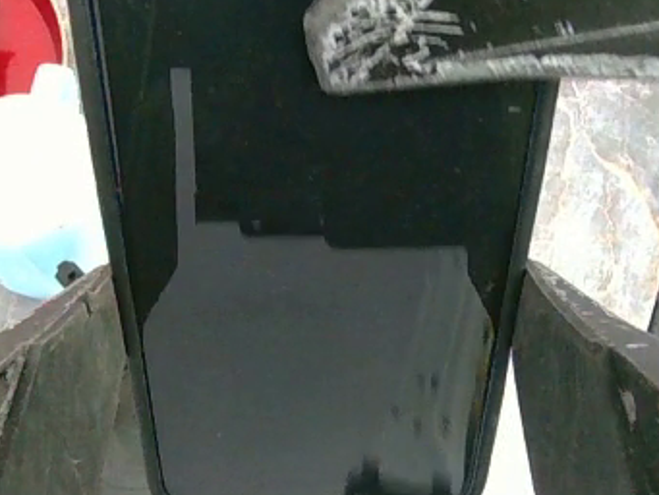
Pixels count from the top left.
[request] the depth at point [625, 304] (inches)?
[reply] roughly 19.6 inches
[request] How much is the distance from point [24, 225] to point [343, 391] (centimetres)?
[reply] roughly 25.4 centimetres
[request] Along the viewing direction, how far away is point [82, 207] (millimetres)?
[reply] roughly 362 millimetres
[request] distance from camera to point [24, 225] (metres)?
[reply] roughly 0.354 metres
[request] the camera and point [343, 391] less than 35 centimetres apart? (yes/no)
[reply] yes
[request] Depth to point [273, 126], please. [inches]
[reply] roughly 4.7 inches
